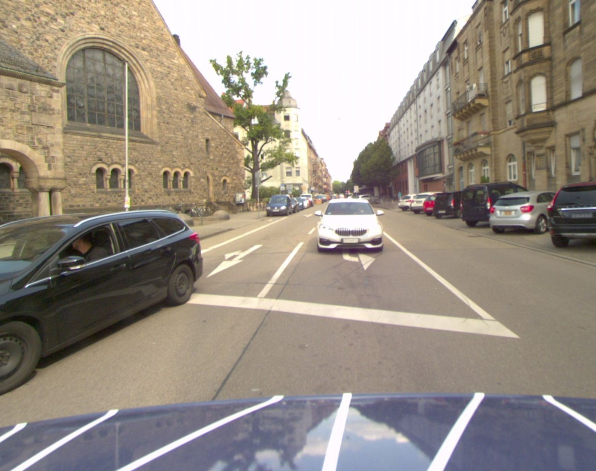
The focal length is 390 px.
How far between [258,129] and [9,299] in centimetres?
5602

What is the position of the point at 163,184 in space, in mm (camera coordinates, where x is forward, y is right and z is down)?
(31681, -10050, -4052)

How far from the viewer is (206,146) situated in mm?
35190

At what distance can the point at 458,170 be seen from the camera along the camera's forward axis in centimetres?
3705

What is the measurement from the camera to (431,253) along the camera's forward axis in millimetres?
10560

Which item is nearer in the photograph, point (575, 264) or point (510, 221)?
point (575, 264)

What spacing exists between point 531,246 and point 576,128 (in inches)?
428

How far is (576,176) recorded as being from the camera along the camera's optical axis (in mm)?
17984

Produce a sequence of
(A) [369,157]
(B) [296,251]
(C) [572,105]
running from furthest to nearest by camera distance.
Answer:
(A) [369,157] → (C) [572,105] → (B) [296,251]

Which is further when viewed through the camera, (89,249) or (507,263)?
(507,263)

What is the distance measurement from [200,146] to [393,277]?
2995 centimetres

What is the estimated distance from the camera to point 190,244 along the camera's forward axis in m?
6.74

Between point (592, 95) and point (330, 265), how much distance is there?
51.2 ft

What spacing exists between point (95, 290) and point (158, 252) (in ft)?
4.12

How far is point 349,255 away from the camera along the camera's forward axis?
35.4 ft

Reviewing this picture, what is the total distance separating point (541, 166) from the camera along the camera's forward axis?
2116cm

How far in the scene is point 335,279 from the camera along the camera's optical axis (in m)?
7.85

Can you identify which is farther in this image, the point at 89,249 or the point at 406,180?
the point at 406,180

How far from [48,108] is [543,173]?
24.9 meters

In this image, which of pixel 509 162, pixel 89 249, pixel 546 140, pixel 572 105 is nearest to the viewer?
pixel 89 249

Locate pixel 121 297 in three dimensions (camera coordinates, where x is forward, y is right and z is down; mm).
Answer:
(5084, -2041, 713)

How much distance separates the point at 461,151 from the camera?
32.0m

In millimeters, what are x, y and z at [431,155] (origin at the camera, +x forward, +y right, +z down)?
(45187, 16501, -9654)
